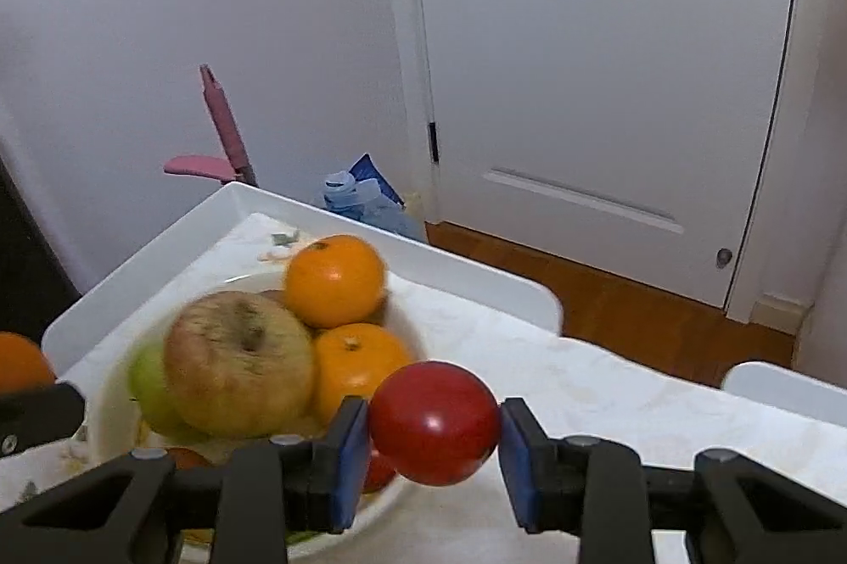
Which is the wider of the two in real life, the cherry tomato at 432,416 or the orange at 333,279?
the orange
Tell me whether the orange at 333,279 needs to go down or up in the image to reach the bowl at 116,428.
down
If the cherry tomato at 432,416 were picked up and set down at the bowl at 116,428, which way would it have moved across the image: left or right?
left
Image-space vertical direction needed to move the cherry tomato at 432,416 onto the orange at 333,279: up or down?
up
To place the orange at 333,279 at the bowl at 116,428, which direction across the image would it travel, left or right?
left
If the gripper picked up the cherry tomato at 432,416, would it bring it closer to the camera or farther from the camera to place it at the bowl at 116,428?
farther
